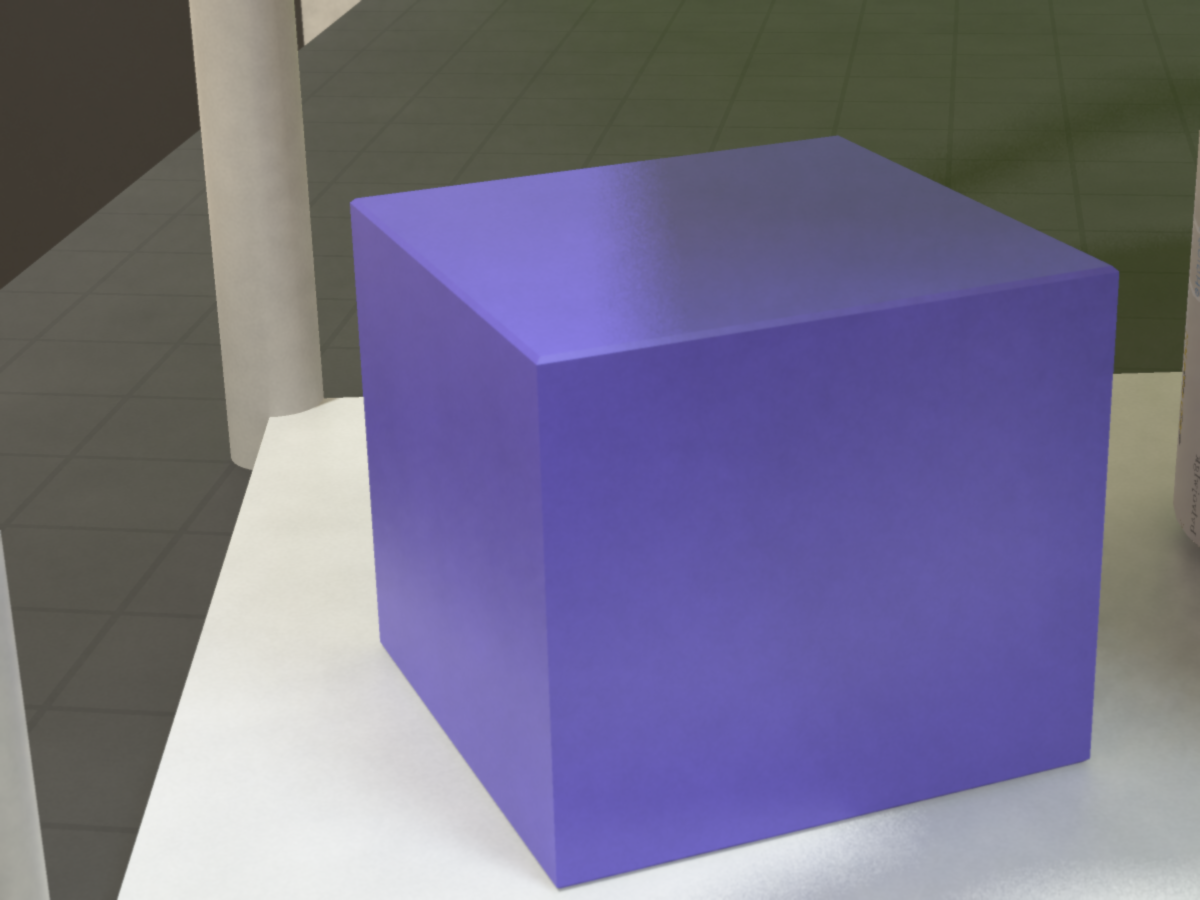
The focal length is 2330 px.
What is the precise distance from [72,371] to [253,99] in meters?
0.12

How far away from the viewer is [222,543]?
1.578 ft

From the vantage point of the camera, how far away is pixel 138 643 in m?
0.44

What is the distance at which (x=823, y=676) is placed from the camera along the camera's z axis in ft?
1.11

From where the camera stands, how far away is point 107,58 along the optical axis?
1.68m

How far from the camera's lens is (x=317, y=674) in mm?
397

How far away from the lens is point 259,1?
47.9 cm

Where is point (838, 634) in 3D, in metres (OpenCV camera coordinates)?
(0.034, 0.027, 0.336)

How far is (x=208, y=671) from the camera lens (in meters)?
0.40

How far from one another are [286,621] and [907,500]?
5.24 inches

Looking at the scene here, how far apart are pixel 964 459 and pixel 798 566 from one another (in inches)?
1.14

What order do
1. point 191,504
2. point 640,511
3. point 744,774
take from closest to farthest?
1. point 640,511
2. point 744,774
3. point 191,504

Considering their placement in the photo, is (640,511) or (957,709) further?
(957,709)

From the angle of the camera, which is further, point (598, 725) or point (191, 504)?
point (191, 504)

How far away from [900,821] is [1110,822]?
3.1cm

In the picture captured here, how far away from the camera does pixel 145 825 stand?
0.35 m

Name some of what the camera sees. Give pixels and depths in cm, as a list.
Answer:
- box [733, 491]: 32.1 cm

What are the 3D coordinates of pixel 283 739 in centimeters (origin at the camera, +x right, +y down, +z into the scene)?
(-5.1, 4.7, 37.6)
